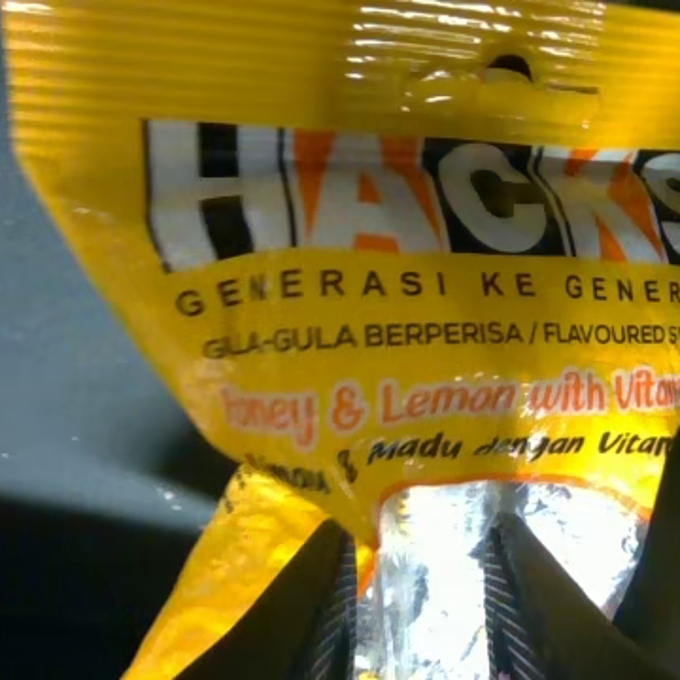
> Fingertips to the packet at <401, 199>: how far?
0.055 m
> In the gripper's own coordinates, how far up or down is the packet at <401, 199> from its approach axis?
up by 0.054 m
